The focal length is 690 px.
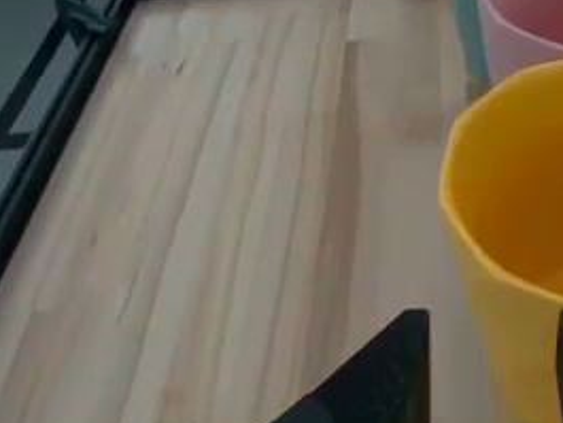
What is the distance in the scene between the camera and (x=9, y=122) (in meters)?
2.752

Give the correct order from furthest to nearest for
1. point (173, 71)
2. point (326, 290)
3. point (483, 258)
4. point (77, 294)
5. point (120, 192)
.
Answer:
1. point (173, 71)
2. point (120, 192)
3. point (77, 294)
4. point (326, 290)
5. point (483, 258)

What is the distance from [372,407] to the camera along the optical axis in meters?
0.071

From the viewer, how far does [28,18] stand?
329.9 centimetres

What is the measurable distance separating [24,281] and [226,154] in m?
0.183

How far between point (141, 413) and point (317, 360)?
11.6 centimetres

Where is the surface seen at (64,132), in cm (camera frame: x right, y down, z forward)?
(-19.3, -7.2, 70.1)

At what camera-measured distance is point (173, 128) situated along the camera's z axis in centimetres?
66.7

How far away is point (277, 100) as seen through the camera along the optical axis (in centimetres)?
65.5

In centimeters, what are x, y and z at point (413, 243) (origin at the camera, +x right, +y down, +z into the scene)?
(9.6, 2.3, 49.7)

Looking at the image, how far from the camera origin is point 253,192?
0.579 metres

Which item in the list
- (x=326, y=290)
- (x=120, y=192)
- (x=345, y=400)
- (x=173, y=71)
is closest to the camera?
(x=345, y=400)

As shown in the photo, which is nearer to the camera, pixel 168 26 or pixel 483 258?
pixel 483 258

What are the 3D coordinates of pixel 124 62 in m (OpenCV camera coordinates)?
(-0.155, -0.153, 0.769)

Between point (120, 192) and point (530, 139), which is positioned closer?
point (530, 139)

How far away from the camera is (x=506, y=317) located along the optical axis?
15.9cm

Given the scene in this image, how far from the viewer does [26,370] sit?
516mm

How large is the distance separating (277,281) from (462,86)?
24.9 cm

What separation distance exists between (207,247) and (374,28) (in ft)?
0.974

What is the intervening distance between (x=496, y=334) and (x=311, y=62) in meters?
0.542

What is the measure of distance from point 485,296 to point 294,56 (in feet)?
1.854

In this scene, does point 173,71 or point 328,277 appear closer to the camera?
point 328,277

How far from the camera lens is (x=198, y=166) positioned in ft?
2.030
